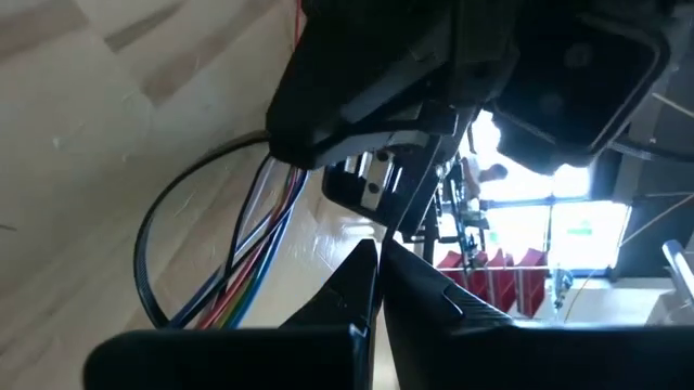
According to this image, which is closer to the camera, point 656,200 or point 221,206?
point 221,206

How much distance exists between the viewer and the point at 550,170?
0.477ft

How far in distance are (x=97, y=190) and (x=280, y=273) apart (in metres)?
0.114

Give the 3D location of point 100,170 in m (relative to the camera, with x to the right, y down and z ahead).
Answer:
(-0.082, -0.009, 0.116)

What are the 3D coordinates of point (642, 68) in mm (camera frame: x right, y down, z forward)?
(97, -42, 114)

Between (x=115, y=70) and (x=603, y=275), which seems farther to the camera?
(x=603, y=275)

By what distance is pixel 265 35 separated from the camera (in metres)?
0.217

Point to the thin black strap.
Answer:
(388, 236)

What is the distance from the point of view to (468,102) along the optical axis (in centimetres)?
12.8

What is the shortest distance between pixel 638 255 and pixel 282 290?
3294mm

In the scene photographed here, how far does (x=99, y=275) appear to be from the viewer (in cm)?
11.3

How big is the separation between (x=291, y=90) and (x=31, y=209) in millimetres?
82

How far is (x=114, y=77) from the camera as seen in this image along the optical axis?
12.3 cm

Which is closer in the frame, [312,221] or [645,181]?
[312,221]

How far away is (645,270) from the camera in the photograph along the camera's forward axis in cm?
261.5

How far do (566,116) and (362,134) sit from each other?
94 mm

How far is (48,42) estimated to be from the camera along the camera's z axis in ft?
0.345

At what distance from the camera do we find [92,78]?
117 millimetres
